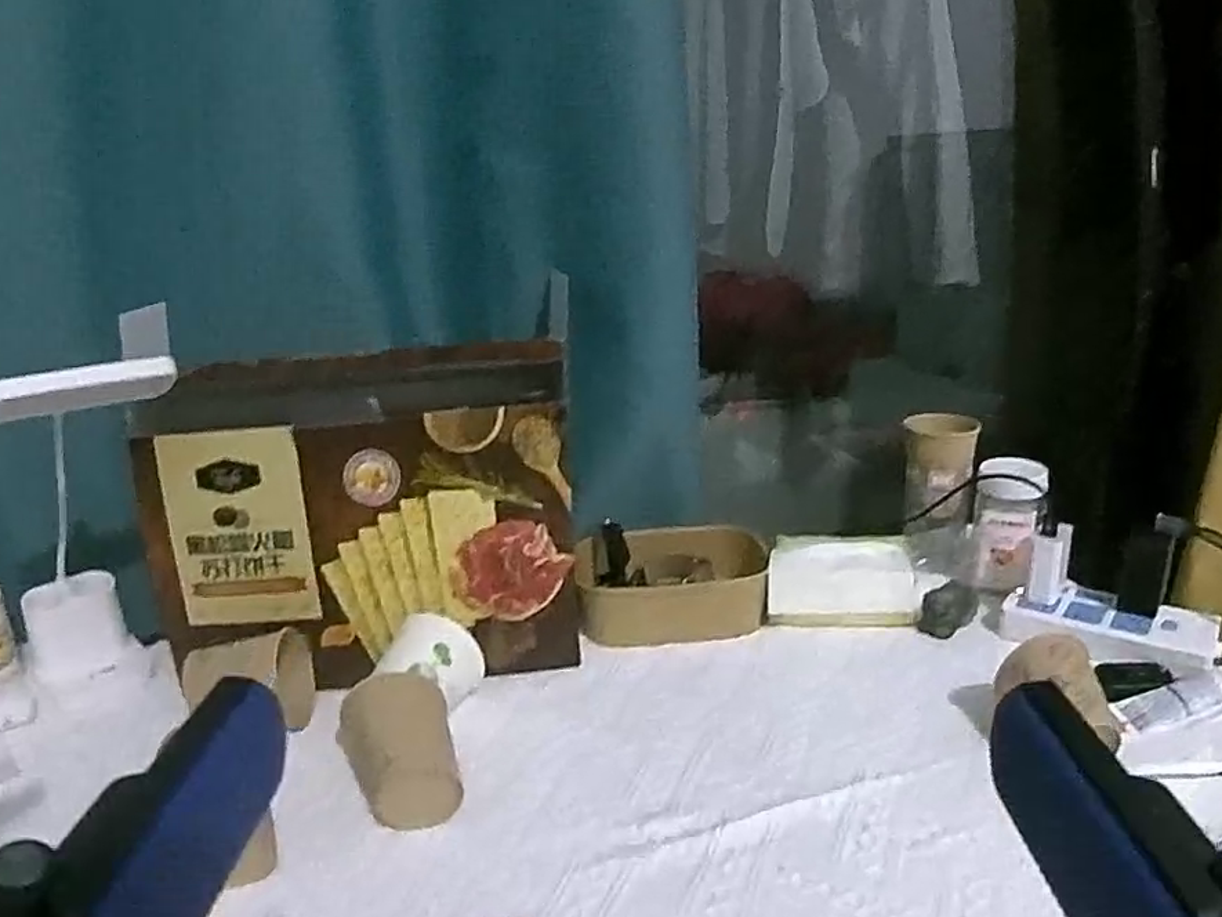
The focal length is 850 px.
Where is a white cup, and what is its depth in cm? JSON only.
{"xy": [439, 648], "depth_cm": 57.9}
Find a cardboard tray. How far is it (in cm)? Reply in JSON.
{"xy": [731, 605], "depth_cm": 68.7}
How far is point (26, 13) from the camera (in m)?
0.504
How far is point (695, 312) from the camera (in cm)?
69.7
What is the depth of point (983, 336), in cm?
136.0
